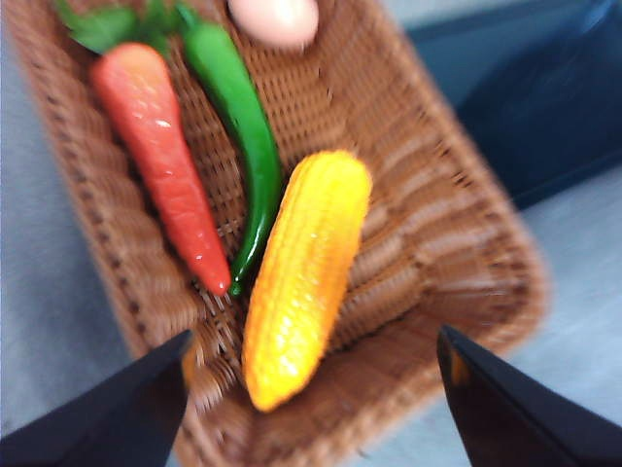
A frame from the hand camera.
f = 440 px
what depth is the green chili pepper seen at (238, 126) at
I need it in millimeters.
roughly 254 millimeters
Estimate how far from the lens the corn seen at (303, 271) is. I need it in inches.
roughly 9 inches
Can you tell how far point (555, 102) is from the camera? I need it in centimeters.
roughly 35 centimeters
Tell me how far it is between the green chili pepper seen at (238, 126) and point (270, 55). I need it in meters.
roughly 0.08 meters
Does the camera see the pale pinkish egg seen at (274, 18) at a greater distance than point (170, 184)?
yes
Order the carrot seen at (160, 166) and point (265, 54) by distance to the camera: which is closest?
the carrot seen at (160, 166)
